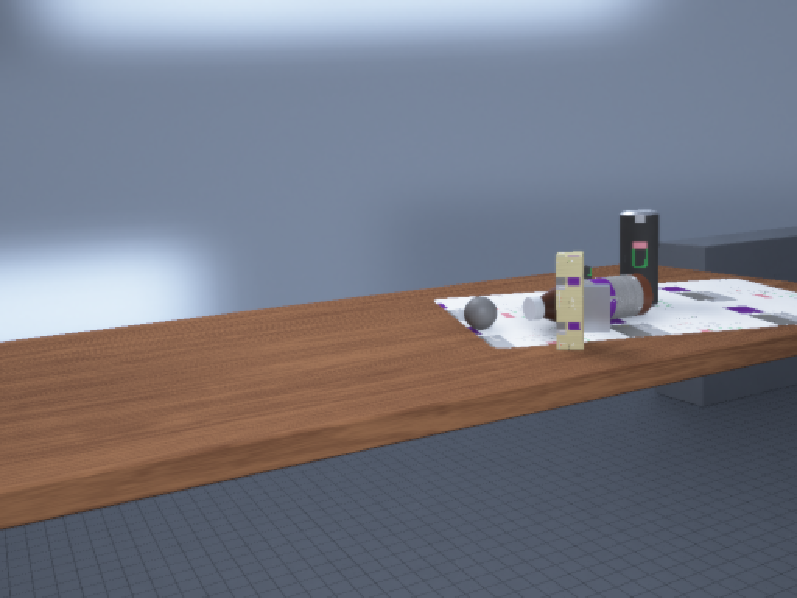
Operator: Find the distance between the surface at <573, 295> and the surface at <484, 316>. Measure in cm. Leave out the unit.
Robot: 15
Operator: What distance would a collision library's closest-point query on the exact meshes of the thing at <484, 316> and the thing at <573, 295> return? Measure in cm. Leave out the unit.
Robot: 10
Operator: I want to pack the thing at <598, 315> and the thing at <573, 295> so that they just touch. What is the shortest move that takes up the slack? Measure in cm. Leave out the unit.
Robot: 5
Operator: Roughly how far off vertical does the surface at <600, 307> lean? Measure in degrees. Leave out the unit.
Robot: 0
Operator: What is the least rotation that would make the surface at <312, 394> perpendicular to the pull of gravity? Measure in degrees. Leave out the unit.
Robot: 0
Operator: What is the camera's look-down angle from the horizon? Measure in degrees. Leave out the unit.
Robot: 10
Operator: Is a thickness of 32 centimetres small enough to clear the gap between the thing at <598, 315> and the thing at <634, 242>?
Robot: no
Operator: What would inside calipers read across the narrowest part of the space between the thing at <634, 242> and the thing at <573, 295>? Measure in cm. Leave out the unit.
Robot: 22
